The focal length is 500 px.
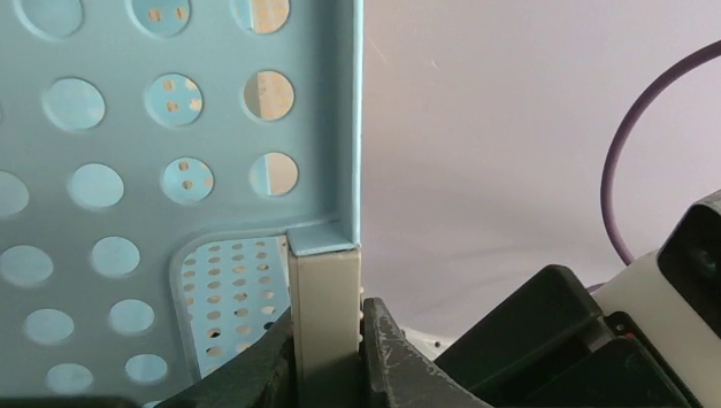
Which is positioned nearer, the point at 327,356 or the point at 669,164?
the point at 327,356

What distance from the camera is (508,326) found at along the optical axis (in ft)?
0.533

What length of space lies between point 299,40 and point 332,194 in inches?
1.25

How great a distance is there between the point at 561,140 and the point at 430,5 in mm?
226

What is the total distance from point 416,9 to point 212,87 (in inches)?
21.03

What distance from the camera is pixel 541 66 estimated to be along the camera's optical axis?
0.574 m

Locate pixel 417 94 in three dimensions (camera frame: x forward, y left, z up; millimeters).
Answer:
(627, -72, 137)

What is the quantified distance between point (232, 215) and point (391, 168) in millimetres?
581

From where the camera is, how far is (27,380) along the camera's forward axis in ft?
0.403

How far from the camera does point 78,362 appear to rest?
12.2 centimetres

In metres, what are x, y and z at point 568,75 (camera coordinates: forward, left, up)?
(0.570, -0.240, 0.148)

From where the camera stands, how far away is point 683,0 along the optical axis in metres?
0.510

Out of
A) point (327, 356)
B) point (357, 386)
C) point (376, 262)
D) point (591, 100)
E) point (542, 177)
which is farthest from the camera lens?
point (376, 262)

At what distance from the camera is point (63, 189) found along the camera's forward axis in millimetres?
105

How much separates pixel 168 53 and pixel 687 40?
0.594 metres

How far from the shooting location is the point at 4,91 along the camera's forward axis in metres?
0.096

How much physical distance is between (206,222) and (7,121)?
43 millimetres

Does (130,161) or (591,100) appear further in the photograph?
(591,100)

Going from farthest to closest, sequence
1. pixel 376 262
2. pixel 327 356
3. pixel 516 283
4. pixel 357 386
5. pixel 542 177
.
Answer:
pixel 376 262, pixel 516 283, pixel 542 177, pixel 327 356, pixel 357 386

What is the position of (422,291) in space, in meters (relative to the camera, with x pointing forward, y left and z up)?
(0.762, -0.096, -0.136)

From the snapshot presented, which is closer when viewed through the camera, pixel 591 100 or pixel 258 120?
pixel 258 120

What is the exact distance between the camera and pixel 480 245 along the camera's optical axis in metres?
0.700

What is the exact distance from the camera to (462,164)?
2.142ft
